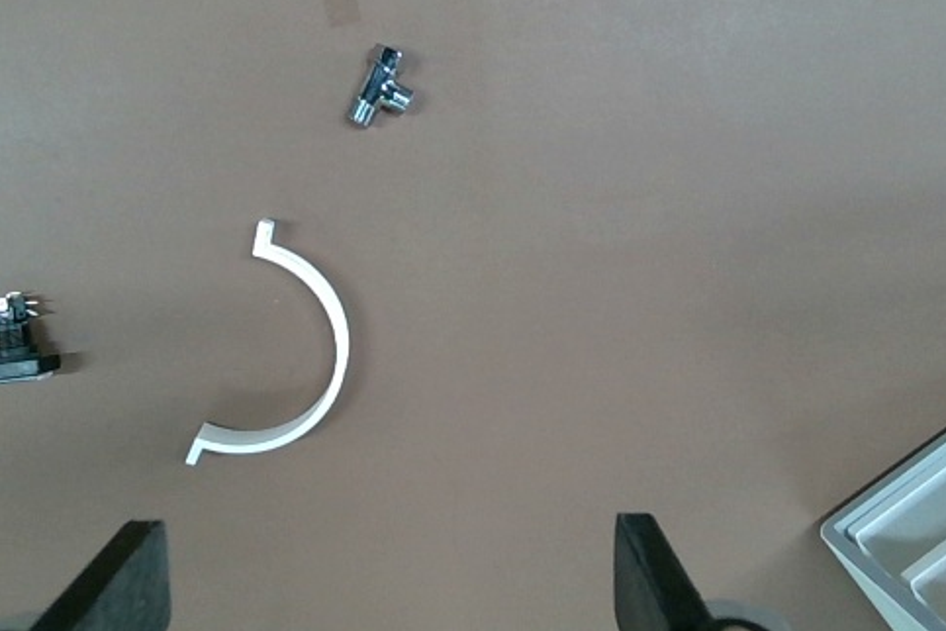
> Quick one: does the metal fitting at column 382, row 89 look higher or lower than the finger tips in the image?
higher
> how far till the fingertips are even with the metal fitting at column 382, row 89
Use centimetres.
39.3 centimetres
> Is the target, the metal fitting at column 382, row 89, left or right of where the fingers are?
left
